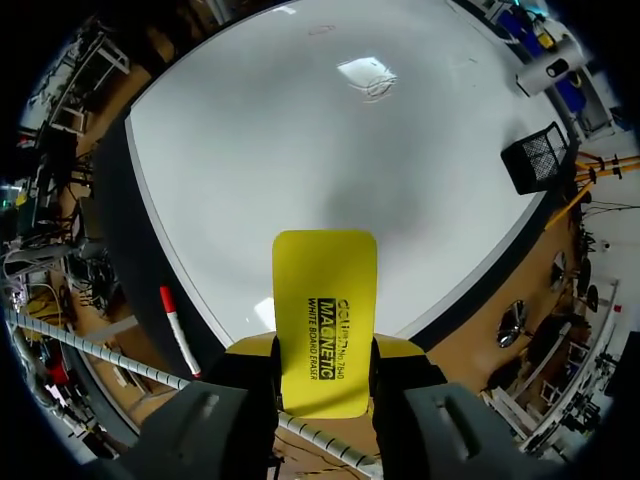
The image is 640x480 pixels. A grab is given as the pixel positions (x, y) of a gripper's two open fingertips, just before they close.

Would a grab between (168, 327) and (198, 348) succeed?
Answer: Yes

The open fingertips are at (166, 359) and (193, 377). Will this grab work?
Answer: No

